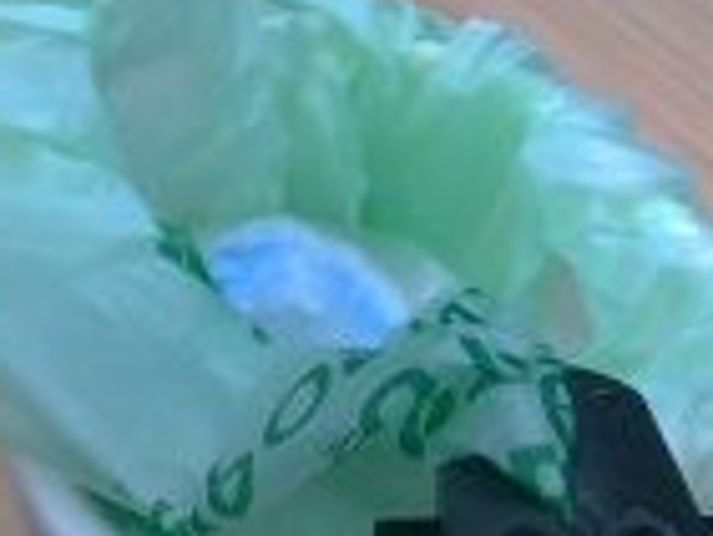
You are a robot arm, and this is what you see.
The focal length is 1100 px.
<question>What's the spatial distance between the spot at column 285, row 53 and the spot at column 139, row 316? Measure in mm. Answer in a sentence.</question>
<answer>The 3D distance between the spot at column 285, row 53 and the spot at column 139, row 316 comes to 103mm.</answer>
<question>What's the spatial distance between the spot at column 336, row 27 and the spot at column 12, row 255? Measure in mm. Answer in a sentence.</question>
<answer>The 3D distance between the spot at column 336, row 27 and the spot at column 12, row 255 comes to 106mm.</answer>
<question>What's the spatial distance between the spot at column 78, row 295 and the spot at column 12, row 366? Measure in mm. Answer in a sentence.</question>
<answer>The 3D distance between the spot at column 78, row 295 and the spot at column 12, row 366 comes to 11mm.</answer>
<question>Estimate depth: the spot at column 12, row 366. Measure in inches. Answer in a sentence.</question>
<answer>The distance between the lens and the spot at column 12, row 366 is 5.0in.</answer>
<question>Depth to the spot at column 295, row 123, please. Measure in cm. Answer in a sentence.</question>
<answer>Seen from the camera, the spot at column 295, row 123 lies at a depth of 22.1cm.</answer>
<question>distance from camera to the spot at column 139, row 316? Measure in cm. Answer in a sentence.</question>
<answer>In this image, the depth of the spot at column 139, row 316 is roughly 12.7cm.</answer>
